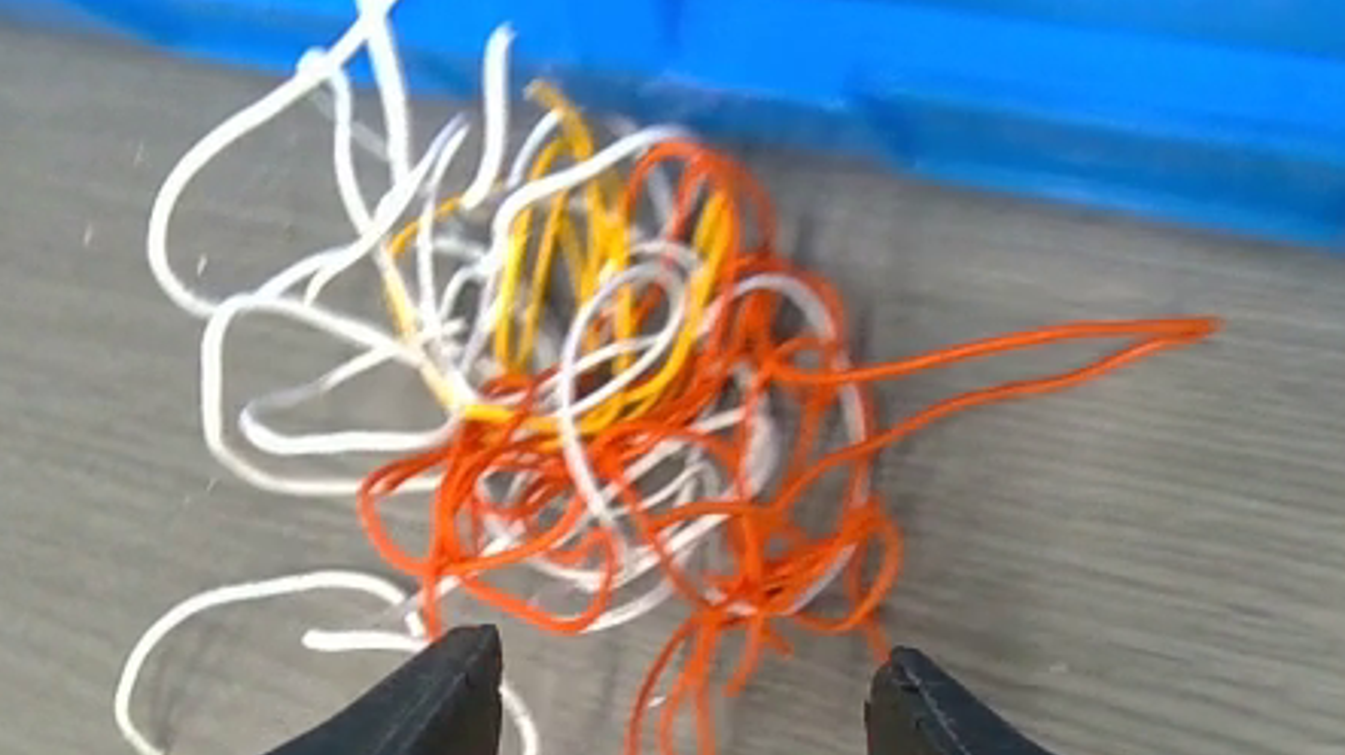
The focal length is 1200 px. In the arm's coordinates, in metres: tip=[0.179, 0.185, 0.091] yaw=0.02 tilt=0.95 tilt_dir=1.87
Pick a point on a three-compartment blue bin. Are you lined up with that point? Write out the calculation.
Three-compartment blue bin: at (1328, 22)
Where the gripper would land if lowered vertically: (833, 631)
Gap right in the picture ~ 0.083 m
Gap up in the picture ~ 0.101 m
Picture right, in the arm's axes = (cos(yaw), sin(yaw)) = (cos(0.02), sin(0.02)) = (1.000, 0.020)
Picture up, in the arm's axes = (-sin(yaw), cos(yaw)) = (-0.020, 1.000)
Move = gap right * picture right + gap up * picture up = 0.083 * (1.000, 0.020) + 0.101 * (-0.020, 1.000) = (0.081, 0.103) m
New position = tip + move = (0.179, 0.185) + (0.081, 0.103) = (0.260, 0.288) m
Distance to move = sqrt(0.081**2 + 0.103**2) = 0.131 m
Lined up (within 0.02 m)? 0.131 >= 0.02, so no
